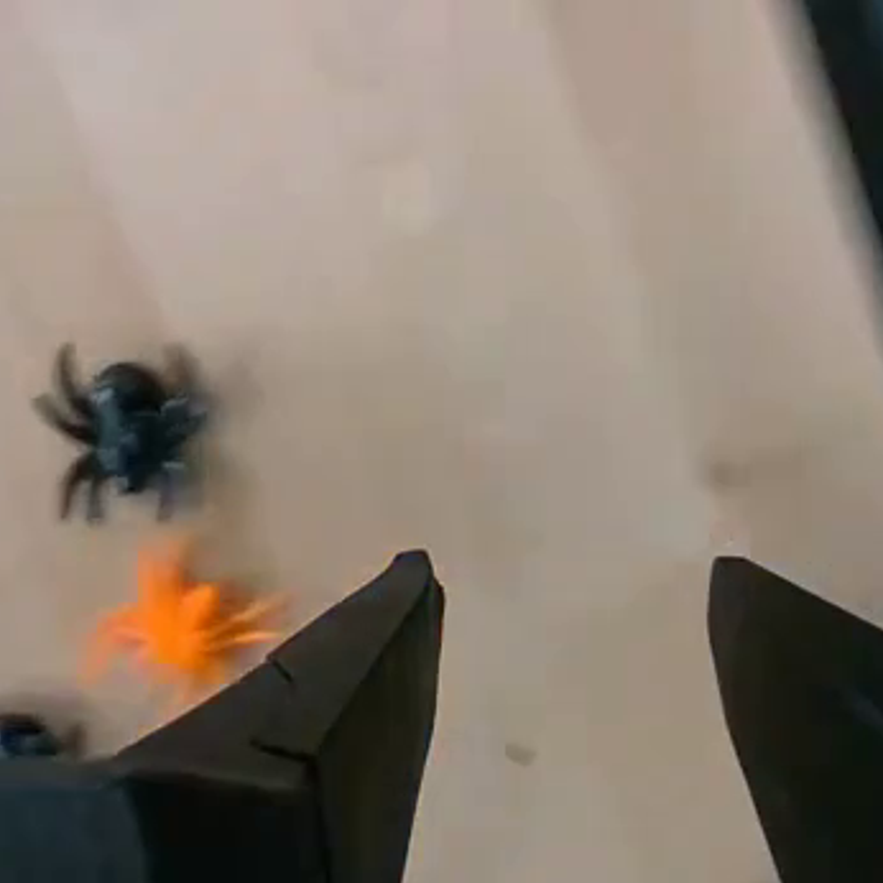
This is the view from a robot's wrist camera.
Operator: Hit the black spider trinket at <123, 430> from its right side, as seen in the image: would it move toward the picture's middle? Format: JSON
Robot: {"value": "no"}
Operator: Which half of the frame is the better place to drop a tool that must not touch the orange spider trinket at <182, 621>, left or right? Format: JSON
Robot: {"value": "right"}
